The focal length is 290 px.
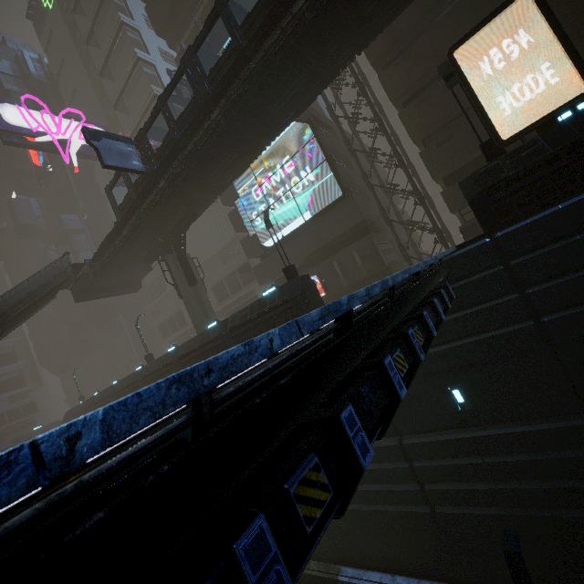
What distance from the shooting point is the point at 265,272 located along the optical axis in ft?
91.8

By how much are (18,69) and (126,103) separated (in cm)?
3794

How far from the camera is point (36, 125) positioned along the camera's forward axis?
38.0m

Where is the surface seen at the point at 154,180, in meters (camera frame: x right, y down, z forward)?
(-8.72, -7.09, 18.53)

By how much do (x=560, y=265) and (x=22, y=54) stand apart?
92696mm

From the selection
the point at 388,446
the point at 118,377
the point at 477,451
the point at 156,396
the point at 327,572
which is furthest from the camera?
the point at 118,377

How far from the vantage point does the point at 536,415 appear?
9.31m

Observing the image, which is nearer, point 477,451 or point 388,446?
point 477,451

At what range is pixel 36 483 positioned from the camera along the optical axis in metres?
0.73

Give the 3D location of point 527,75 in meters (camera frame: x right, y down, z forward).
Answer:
(13.42, -12.33, 16.61)

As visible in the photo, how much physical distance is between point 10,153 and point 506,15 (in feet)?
285

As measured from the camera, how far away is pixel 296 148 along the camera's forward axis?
23609 mm

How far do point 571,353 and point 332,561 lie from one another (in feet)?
49.9

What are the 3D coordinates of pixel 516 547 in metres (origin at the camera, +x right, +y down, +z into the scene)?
(4.87, 5.57, 6.35)

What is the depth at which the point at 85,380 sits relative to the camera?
6969 cm

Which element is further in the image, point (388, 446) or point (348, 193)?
point (348, 193)

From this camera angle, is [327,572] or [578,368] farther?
[327,572]

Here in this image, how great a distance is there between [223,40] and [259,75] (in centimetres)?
1970

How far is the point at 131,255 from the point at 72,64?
48186 millimetres

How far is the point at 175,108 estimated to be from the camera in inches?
1613

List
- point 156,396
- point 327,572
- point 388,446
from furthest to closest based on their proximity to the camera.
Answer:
point 327,572
point 388,446
point 156,396

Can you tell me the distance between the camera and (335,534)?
14852mm

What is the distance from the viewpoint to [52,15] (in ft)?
164
